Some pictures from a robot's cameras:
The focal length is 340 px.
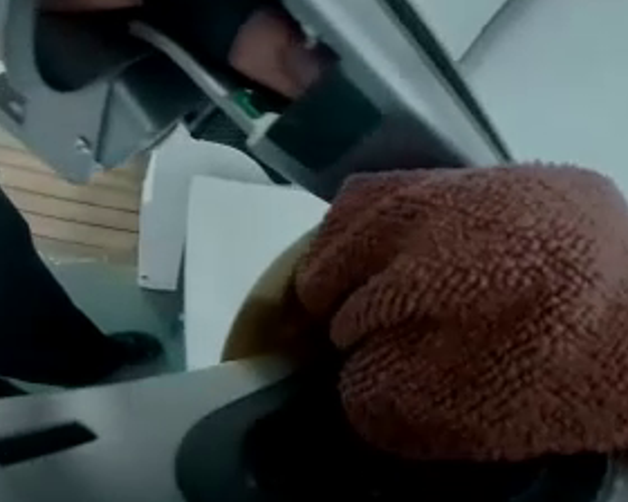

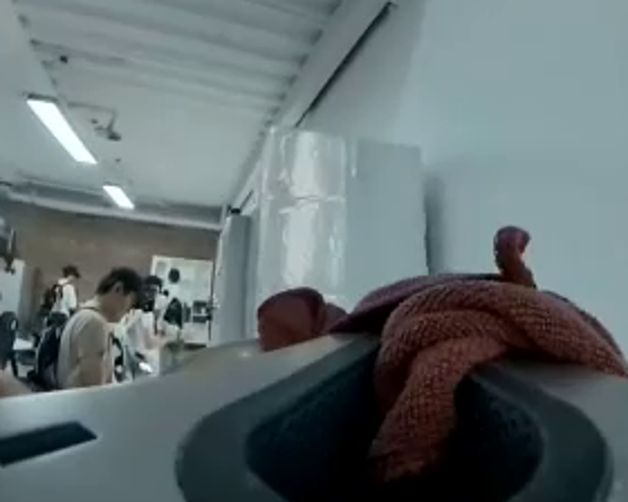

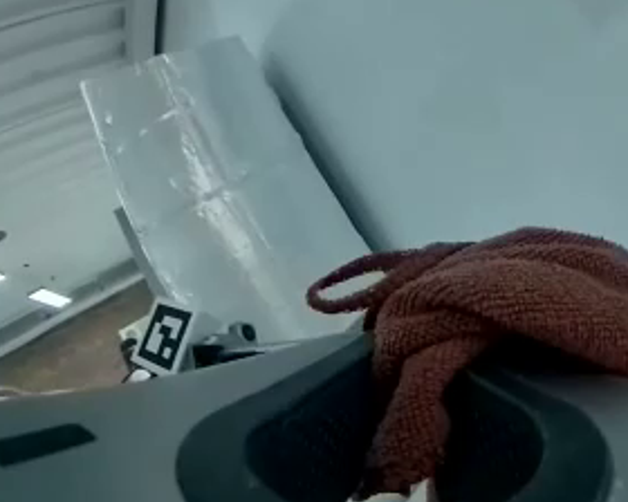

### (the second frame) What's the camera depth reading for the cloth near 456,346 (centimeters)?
9.0 cm

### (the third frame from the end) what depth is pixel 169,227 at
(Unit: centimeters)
85.7 cm

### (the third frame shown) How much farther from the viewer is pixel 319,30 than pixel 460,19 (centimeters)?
22.5 cm

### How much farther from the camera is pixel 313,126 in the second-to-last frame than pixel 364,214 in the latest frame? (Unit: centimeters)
120.6 cm

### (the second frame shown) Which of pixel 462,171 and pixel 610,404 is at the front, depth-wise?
Pixel 610,404

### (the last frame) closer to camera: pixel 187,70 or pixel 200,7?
Pixel 187,70

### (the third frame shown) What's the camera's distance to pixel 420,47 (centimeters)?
43.9 cm

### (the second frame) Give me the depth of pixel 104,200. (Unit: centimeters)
540.4 cm

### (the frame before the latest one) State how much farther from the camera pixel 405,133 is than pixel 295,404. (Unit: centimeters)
89.9 cm

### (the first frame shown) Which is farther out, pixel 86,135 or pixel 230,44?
Pixel 86,135

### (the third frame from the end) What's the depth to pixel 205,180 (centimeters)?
55.5 cm

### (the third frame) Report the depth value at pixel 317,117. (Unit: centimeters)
73.3 cm

